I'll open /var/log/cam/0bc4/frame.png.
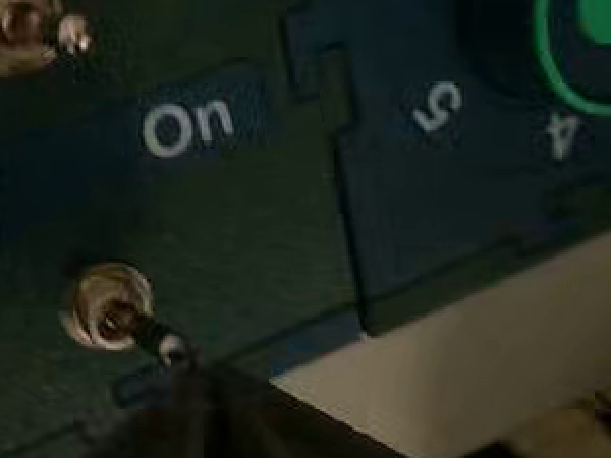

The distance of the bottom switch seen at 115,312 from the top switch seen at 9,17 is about 5.5 centimeters.
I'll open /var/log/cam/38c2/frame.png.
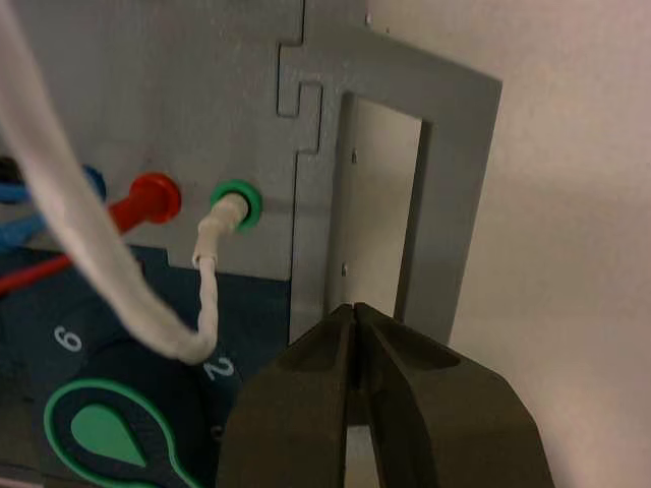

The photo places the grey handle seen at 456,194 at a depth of 11.0 centimeters.
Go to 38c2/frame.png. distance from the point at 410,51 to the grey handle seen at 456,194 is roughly 3.6 centimeters
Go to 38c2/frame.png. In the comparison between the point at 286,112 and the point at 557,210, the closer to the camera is the point at 286,112.
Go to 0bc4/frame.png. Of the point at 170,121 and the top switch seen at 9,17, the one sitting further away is the point at 170,121.
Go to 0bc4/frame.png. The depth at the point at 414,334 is 31.2 centimeters.
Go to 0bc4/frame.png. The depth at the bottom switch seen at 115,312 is 15.5 centimeters.
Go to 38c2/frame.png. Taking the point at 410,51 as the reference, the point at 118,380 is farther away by 2.5 centimeters.
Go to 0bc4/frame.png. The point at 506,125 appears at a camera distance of 18.6 centimeters.
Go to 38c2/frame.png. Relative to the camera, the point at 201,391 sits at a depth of 14.5 centimeters.
